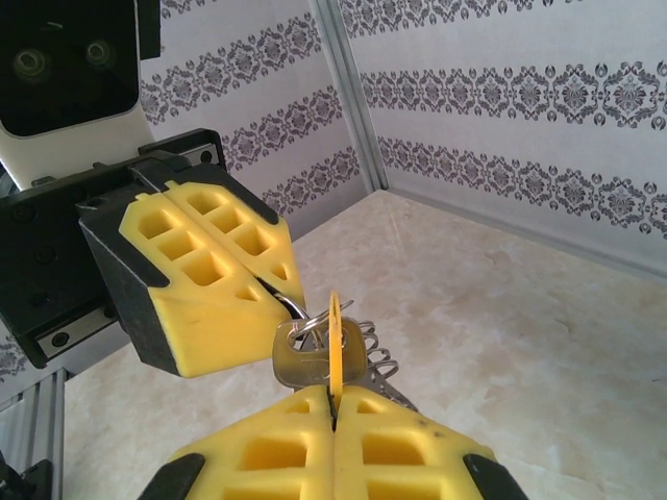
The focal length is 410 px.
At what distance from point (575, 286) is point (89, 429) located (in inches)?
27.24

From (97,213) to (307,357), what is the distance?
78 millimetres

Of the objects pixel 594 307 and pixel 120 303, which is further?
pixel 594 307

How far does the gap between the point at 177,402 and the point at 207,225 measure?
20.62 inches

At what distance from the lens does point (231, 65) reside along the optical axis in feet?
2.345

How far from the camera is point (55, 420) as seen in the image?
0.623 meters

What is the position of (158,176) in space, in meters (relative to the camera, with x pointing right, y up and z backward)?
(-0.061, 0.027, -0.142)

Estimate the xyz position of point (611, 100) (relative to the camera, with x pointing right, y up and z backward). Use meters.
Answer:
(0.308, 0.171, -0.450)

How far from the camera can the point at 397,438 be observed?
0.071m

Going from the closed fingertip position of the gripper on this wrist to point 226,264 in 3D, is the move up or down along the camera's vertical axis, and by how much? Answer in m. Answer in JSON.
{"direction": "up", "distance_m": 0.032}

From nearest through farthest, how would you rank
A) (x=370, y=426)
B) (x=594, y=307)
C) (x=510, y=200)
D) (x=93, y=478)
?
1. (x=370, y=426)
2. (x=594, y=307)
3. (x=93, y=478)
4. (x=510, y=200)

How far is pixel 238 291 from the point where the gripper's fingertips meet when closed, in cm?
4.4

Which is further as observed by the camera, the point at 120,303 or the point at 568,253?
the point at 568,253

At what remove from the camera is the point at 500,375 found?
446 millimetres

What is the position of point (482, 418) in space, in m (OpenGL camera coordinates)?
(0.151, -0.166, -0.414)

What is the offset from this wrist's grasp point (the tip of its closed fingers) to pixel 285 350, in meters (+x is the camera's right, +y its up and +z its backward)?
(-0.014, 0.008, -0.022)

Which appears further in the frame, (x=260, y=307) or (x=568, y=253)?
(x=568, y=253)

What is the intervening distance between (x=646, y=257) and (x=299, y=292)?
1.835 feet

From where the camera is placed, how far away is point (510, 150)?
0.602 metres

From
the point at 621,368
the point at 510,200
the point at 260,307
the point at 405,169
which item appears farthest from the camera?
the point at 405,169

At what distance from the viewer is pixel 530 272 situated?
0.555 meters

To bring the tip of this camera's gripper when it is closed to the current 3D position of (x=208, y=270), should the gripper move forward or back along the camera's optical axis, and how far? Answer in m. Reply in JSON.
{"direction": "forward", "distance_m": 0.030}

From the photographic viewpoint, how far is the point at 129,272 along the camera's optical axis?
11.2 centimetres

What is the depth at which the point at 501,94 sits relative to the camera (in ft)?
1.848

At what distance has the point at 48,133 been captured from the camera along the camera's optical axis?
5.52 inches

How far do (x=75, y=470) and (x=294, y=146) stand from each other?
63.7cm

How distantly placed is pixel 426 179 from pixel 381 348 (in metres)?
0.407
